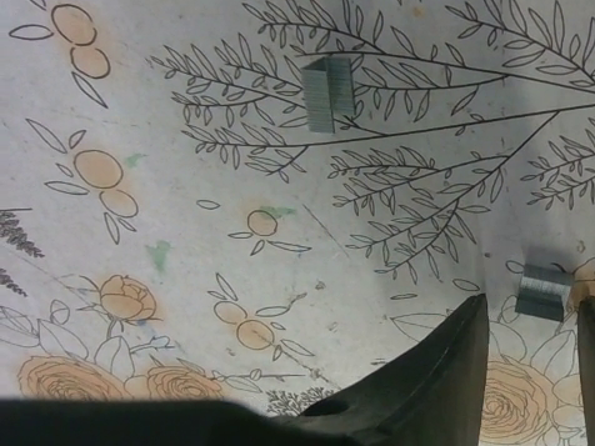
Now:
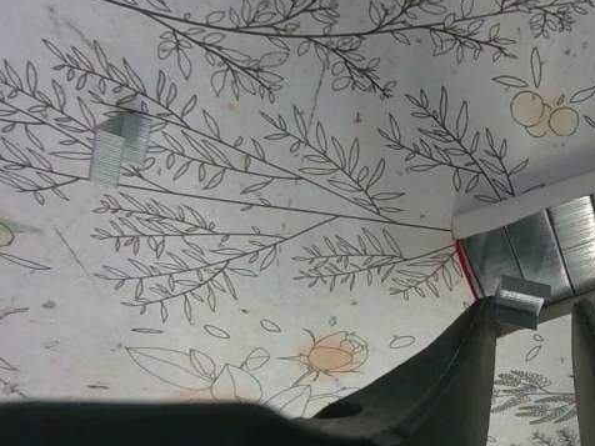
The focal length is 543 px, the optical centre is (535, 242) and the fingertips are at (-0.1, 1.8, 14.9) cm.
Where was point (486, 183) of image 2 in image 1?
out of view
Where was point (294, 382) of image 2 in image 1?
[556, 329]
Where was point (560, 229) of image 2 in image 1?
out of view
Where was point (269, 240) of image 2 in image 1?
[492, 163]
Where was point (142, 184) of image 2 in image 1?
[359, 134]
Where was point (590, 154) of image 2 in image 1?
out of view
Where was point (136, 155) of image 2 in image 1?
[347, 103]
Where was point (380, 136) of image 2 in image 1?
out of view
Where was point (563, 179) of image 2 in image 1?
out of view
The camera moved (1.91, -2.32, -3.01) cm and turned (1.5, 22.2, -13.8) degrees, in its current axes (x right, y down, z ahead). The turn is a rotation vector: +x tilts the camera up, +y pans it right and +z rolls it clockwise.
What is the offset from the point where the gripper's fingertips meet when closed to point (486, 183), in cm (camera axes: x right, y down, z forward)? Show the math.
Match in image 1: out of view, so can't triangulate
Estimated depth: about 15.1 cm
Right of the camera = (x - centre x) * depth / focal length = (486 - 535) * 15.1 / 543 = -1.4 cm
Down from the camera = (y - centre y) * depth / focal length = (183 - 242) * 15.1 / 543 = -1.6 cm
From the fingertips = (right, down, depth) - fingertips = (-1.4, -1.6, 15.1) - (-0.1, 1.8, 14.9) = (-1.3, -3.4, 0.2) cm
Would closing now pinch that exact spot? no
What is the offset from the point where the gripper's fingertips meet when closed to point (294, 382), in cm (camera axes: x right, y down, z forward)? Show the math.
Match in image 1: (556, 329)
Lens distortion: small
With the camera's turn undone = (556, 329) rotated by (-1.5, -22.2, 13.8) degrees = (313, 326)
Disparity in y = 326 - 382 = -56 px
Pixels from centre = 326 - 242 = 84 px
Depth = (focal length * move down - pixels from centre * move ahead) / disparity = (543 * (-2.32) - 84 * (-3.01)) / (-56) = (-1259.76 - (-252.84)) / (-56) = -1006.92 / (-56) = 18.0 cm
Right of the camera = (x - centre x) * depth / focal length = (294 - 535) * 18.0 / 543 = -8.0 cm
Down from the camera = (y - centre y) * depth / focal length = (382 - 242) * 18.0 / 543 = 4.6 cm
From the fingertips = (right, down, depth) - fingertips = (-8.0, 4.6, 18.0) - (-0.1, 1.8, 14.9) = (-7.9, 2.8, 3.1) cm
Would closing now pinch that exact spot? no
